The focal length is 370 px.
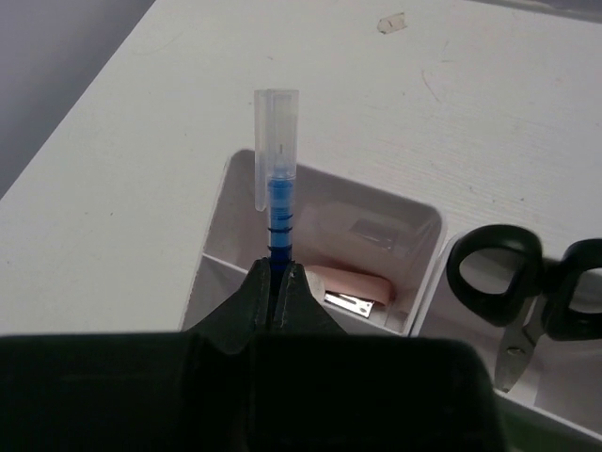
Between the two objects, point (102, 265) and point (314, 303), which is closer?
point (314, 303)

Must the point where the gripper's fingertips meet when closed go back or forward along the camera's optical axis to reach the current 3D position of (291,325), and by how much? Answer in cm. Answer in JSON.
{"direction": "back", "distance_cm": 6.6}

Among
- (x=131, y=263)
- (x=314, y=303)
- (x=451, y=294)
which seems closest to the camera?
(x=314, y=303)

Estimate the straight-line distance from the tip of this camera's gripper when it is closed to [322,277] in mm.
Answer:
118

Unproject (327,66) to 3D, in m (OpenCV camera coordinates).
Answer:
(0.032, -0.155, 0.350)

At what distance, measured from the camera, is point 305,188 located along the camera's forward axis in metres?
0.170

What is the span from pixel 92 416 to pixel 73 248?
1.081 feet

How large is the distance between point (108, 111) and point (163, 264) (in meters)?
0.180

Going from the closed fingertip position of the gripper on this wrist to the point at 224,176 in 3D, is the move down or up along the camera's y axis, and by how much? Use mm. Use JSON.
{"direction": "up", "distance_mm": 40}

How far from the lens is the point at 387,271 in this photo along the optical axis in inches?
9.21

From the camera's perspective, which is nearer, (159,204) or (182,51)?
(159,204)

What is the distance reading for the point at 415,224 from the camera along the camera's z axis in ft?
0.503

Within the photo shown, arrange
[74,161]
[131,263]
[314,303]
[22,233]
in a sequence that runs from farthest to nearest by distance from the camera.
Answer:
[74,161]
[22,233]
[131,263]
[314,303]

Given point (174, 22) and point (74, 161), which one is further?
point (174, 22)

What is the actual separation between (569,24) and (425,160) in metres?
0.195

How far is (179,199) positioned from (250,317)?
0.247 meters

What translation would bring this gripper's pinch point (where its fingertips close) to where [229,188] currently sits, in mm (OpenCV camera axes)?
(-24, -35, 19)

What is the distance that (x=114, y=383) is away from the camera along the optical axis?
0.032 m

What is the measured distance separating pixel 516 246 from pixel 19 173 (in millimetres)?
445

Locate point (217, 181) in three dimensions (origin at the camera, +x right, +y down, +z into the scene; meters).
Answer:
(-0.065, -0.041, 0.317)

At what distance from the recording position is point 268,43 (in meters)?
0.371

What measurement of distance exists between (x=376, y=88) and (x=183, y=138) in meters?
0.182

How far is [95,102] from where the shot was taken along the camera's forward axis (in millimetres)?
373

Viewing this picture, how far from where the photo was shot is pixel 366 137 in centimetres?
31.4

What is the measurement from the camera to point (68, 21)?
377mm

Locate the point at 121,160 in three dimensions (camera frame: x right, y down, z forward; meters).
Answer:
(-0.159, -0.064, 0.340)

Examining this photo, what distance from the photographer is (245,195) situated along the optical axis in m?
0.181
